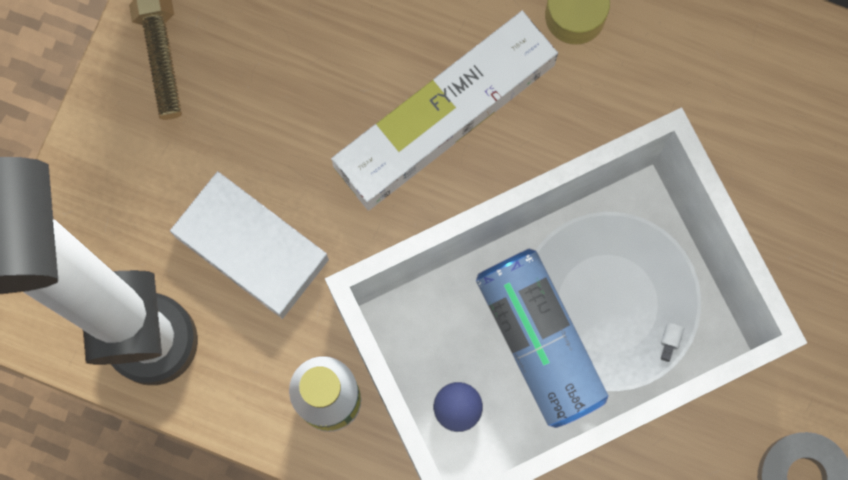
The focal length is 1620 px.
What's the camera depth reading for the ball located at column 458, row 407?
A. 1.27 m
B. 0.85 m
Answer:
A
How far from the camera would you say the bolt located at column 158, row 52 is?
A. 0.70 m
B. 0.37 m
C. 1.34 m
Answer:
C
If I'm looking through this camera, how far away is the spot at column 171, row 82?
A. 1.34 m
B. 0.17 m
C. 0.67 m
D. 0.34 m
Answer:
A
